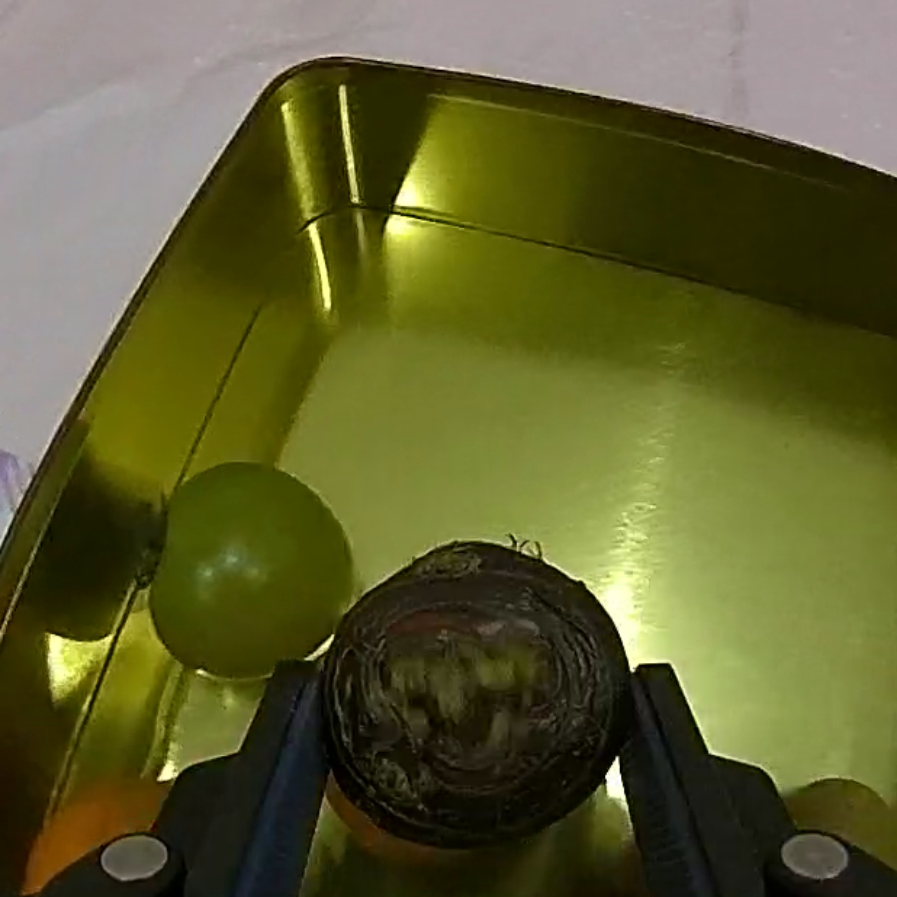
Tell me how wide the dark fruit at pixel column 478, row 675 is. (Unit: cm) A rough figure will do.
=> 4 cm.
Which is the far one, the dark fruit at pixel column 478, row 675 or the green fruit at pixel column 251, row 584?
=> The green fruit.
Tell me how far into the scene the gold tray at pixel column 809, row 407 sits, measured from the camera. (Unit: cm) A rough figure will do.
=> 19 cm.
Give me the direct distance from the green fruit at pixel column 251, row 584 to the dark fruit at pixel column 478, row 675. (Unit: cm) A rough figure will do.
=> 5 cm.
